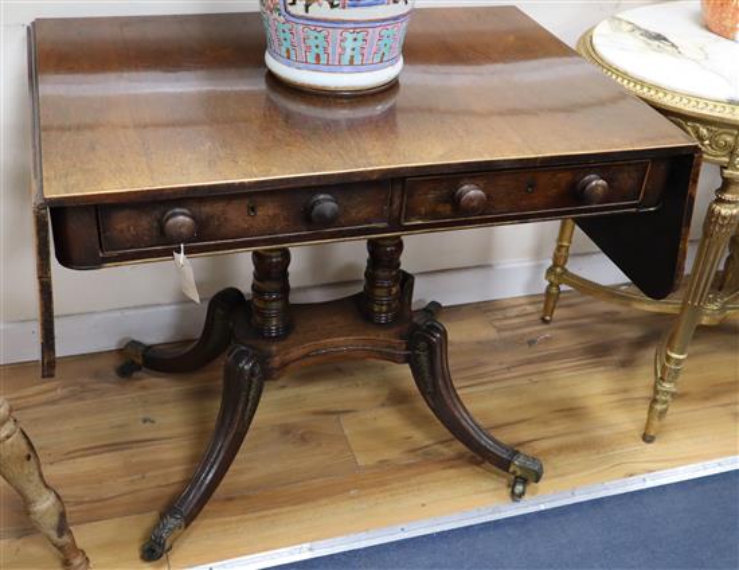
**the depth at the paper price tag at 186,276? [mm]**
Roughly 1861mm from the viewpoint.

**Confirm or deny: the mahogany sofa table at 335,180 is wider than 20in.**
yes

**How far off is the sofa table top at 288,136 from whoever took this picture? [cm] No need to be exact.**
The depth is 190cm.

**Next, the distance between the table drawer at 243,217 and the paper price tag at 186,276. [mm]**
I'd say 115mm.

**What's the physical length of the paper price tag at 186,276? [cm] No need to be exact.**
Roughly 8cm.

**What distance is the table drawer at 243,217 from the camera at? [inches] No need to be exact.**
73in or so.

